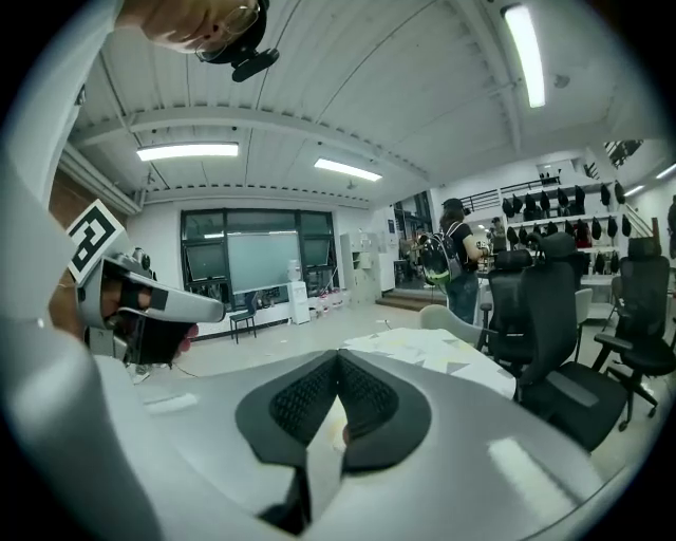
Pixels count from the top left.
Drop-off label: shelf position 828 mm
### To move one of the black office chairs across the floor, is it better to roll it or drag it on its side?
Roll

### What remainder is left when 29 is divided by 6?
Dividing 29 by 6 leaves a remainder of 5.

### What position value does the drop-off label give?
828 mm

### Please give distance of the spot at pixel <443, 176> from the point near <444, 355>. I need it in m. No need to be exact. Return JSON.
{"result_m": 3.7}

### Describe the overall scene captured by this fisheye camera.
A bright indoor workspace with a white ceiling and long strip lights is seen past a gripper with dark textured fingers. A person wearing a backpack stands near shelves holding rows of dark items, with black office chairs on the right. A large dark-framed window and a water dispenser are at the back of the room.

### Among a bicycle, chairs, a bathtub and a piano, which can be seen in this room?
Chairs

